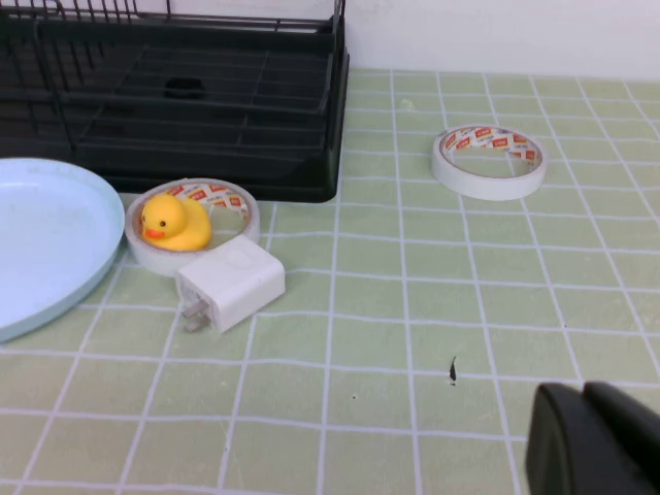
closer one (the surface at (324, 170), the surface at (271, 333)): The surface at (271, 333).
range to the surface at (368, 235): 45.6 centimeters.
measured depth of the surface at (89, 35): 41.1 centimeters.
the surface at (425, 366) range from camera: 36.5 centimeters.
